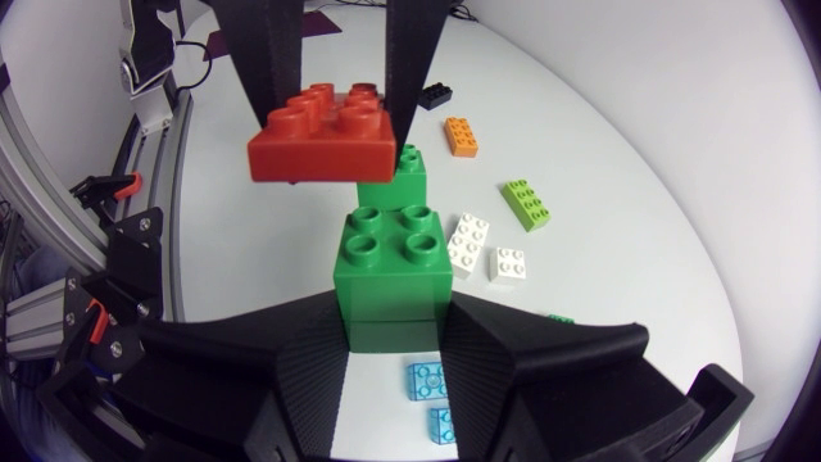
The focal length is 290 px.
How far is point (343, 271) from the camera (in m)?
0.08
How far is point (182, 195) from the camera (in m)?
0.28
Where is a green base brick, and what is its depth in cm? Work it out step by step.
Location: (391, 271)
Opposite edges: (336, 264), (449, 262)
Size in pixels = sqrt((449 - 336)**2 + (264 - 262)**2) = 113 px
True size ~ 3.1 cm
Depth = focal length * true size / size in pixels = 290 * 3.1 / 113 = 8.0 cm
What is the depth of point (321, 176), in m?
0.06
